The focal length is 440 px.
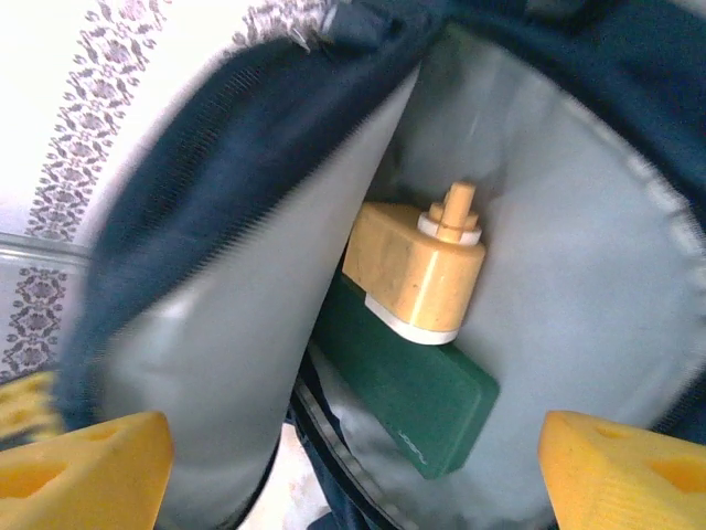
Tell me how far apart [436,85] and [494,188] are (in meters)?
0.07

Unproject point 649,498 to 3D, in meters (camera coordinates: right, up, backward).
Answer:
(0.043, -0.033, -0.062)

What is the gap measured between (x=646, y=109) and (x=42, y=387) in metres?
0.27

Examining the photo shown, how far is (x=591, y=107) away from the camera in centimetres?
19.3

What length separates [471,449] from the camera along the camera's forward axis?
0.810 ft

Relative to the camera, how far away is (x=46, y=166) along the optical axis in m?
0.61

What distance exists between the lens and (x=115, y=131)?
1.879 ft

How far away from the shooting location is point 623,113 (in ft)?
0.60

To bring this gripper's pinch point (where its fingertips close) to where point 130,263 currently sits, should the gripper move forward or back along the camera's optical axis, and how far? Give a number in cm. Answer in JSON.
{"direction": "forward", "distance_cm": 5.5}

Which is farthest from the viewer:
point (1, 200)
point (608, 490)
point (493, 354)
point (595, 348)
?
point (1, 200)

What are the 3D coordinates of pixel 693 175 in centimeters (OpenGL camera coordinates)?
(13.1, 3.6, -16.5)

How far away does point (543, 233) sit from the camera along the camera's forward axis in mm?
219

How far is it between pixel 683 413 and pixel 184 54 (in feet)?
1.79

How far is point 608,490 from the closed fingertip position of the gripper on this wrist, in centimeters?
4.7

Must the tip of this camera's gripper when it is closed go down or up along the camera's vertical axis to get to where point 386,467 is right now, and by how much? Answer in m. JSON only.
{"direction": "down", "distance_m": 0.091}

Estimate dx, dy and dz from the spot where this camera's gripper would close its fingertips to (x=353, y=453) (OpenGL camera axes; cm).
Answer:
(0.0, -8.7, -19.4)

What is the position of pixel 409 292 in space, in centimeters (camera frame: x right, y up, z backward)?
(3.1, -1.2, -23.9)

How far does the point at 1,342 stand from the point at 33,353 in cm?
4.6

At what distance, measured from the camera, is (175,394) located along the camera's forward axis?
173 millimetres

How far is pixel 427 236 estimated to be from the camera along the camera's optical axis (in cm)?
23.2

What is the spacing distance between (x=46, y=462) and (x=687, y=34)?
24.1 centimetres

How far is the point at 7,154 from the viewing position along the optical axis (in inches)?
22.94

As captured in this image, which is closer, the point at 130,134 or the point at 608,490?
the point at 608,490

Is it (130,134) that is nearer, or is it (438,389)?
(438,389)

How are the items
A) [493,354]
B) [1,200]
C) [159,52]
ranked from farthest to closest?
[1,200], [159,52], [493,354]

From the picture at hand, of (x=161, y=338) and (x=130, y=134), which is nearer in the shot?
(x=161, y=338)

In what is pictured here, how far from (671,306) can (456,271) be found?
94 mm
